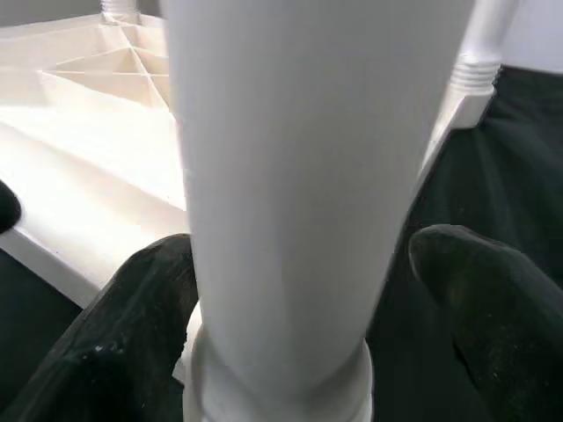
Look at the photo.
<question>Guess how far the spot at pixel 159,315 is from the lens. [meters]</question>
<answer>0.065 meters.</answer>
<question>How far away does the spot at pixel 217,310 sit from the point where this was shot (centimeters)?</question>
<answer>Its depth is about 6.7 centimeters.</answer>
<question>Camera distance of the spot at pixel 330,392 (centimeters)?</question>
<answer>It's roughly 7.5 centimeters from the lens.</answer>
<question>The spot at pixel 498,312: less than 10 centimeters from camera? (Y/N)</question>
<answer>Y.</answer>
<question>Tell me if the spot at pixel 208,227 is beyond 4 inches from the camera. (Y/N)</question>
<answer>N.</answer>
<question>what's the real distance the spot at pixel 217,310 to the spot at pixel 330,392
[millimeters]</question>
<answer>Looks like 31 millimeters.</answer>
